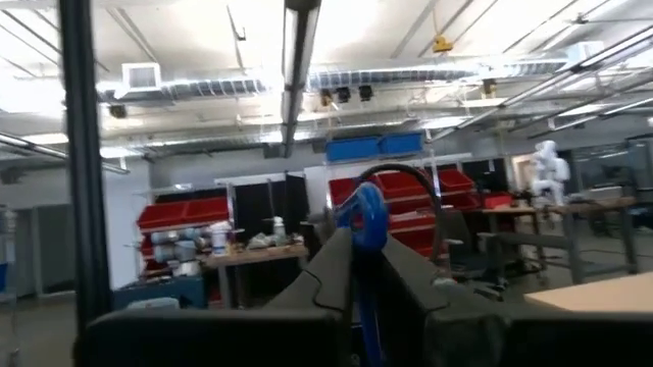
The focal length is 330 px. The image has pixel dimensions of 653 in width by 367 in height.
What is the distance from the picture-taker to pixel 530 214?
3208 millimetres

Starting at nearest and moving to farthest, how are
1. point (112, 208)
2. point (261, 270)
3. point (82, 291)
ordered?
point (82, 291), point (261, 270), point (112, 208)

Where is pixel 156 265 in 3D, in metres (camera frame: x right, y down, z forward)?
(-1.198, 0.565, 2.280)

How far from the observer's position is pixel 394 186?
354.4 cm

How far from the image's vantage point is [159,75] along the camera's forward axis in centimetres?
322.7

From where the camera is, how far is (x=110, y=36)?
2.978 meters

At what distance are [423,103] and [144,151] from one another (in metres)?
3.941

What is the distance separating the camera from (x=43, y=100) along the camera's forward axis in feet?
10.686

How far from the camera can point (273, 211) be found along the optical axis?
391.2cm

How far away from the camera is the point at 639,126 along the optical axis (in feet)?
14.406

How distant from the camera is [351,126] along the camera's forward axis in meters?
4.677

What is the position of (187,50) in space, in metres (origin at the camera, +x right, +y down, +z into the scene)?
(-1.422, -1.359, 3.295)

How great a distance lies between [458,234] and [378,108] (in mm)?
2087

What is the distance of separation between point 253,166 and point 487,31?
3.348m

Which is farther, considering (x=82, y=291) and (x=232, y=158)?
(x=232, y=158)

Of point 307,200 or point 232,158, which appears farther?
point 232,158

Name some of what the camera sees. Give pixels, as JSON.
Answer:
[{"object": "blue handle", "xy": [364, 213]}]

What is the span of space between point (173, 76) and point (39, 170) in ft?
9.233
